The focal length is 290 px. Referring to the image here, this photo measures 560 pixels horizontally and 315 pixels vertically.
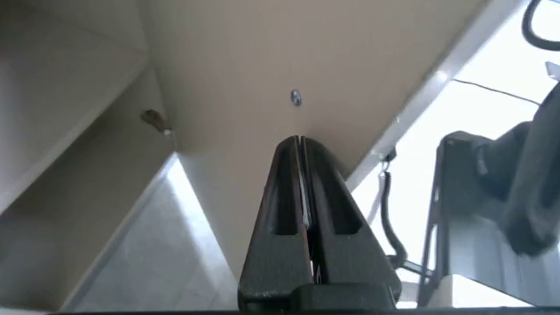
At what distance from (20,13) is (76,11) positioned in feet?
0.328

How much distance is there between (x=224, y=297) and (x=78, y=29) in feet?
2.044

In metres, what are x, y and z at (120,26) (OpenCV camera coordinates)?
(-0.267, -0.219, 0.482)

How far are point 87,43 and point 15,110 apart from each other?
0.545ft

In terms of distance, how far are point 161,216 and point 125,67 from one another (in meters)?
0.386

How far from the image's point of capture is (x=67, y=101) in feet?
1.414

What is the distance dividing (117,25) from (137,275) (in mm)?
519

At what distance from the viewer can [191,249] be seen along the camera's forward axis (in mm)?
711

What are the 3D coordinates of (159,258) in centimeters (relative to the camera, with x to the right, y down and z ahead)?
(-28.6, 24.0, 67.9)

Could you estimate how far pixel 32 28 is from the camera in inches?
18.97

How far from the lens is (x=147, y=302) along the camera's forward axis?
2.064 ft

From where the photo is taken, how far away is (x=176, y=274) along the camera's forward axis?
0.672 metres

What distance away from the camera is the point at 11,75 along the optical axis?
42.6 cm

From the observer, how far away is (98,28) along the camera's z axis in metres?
0.497

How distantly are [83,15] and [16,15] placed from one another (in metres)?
0.115

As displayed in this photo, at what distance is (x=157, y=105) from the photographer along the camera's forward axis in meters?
0.612

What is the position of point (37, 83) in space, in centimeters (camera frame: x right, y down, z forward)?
(-36.4, -11.1, 43.2)

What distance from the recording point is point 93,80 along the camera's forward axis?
46.1cm
